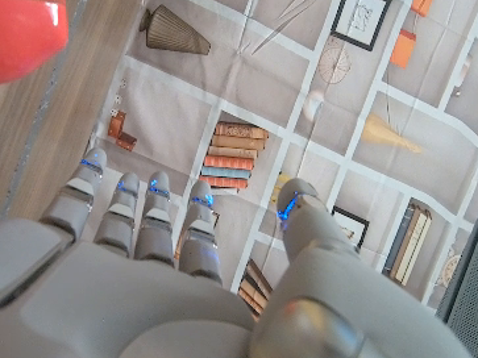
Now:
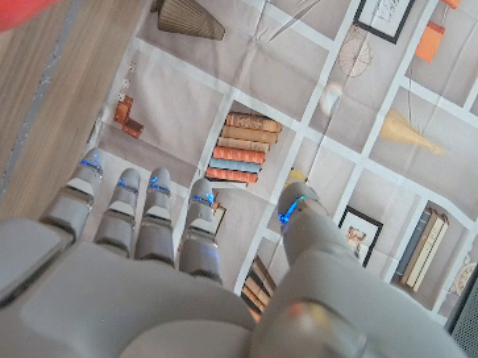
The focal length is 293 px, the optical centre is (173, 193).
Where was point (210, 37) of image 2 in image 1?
[196, 52]
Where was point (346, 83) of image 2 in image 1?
[327, 90]
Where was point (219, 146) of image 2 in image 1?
[209, 155]
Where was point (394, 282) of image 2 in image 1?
[385, 276]
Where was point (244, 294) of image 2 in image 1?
[240, 295]
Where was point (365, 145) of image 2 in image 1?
[348, 147]
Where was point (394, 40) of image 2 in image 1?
[369, 48]
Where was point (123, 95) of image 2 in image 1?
[115, 110]
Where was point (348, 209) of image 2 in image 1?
[335, 209]
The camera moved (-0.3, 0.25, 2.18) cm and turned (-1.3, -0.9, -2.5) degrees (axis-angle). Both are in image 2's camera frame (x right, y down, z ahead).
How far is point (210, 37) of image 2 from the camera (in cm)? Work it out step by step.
In image 1: (196, 52)
Lens distortion: small, but non-square pixels can throw off triangulation
Estimated depth ≈ 51.8 cm
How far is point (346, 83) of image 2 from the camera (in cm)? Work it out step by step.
In image 1: (327, 90)
Lens distortion: small, but non-square pixels can throw off triangulation
Estimated depth ≈ 55.0 cm
